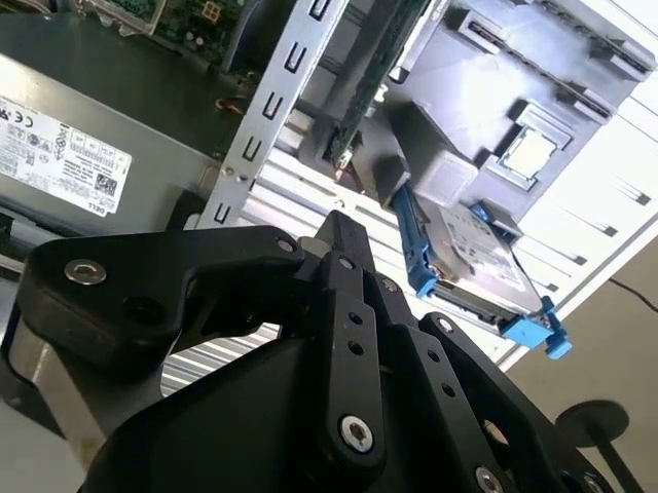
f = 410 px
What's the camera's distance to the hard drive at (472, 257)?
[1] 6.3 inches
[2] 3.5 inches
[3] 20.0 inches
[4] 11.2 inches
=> 4
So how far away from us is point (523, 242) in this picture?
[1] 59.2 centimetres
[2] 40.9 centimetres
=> 2
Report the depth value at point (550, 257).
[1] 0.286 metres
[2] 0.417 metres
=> 2
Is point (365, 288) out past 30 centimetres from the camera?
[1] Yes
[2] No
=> 2
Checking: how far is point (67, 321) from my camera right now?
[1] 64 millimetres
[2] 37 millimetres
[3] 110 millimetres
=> 1
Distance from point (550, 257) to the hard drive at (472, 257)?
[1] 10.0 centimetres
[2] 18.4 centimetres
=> 2
